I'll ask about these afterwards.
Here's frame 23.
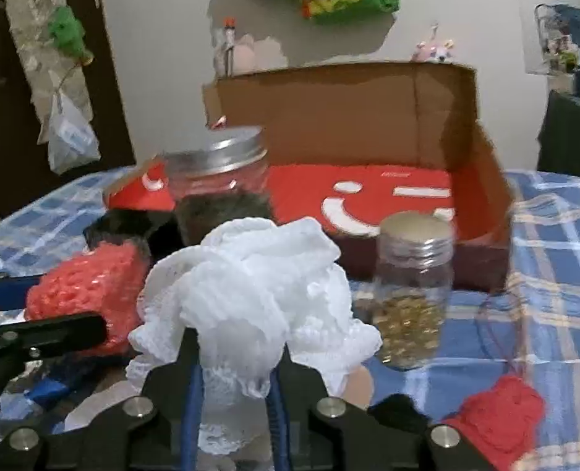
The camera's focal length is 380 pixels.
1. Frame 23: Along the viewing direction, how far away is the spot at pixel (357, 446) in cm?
It's roughly 6.5 cm from the lens.
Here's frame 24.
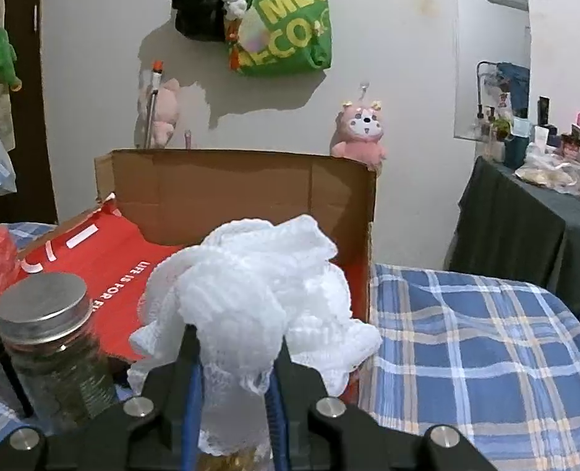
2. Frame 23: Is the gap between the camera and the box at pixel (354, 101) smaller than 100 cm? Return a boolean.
true
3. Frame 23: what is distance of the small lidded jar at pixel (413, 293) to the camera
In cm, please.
I'd estimate 18.4 cm.
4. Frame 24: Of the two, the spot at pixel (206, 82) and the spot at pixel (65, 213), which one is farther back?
I'd go with the spot at pixel (65, 213).
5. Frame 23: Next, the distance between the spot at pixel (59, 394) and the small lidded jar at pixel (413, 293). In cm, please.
About 21.1 cm, straight-line.
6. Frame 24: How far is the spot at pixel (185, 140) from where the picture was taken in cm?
It's about 138.6 cm away.
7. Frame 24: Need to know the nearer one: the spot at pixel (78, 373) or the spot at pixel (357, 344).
Closer: the spot at pixel (357, 344)
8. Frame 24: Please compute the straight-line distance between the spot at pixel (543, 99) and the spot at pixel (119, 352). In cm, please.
About 146.6 cm, straight-line.
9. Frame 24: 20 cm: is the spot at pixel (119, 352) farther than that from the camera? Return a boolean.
true
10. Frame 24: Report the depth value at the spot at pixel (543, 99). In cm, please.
About 108.6 cm from the camera.
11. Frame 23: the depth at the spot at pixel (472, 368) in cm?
The depth is 18.8 cm.
